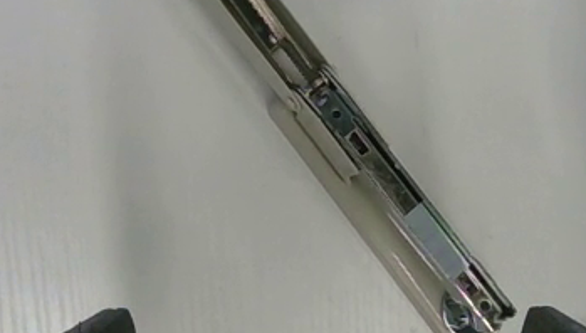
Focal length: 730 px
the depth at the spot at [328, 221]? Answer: Approx. 13.2 inches.
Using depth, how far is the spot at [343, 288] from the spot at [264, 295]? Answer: Approx. 1.5 inches.
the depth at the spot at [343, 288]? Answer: Approx. 13.1 inches.
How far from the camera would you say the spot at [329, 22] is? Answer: Approx. 13.7 inches.
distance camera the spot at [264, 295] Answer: Approx. 12.8 inches.
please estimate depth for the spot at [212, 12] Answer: Approx. 13.1 inches.
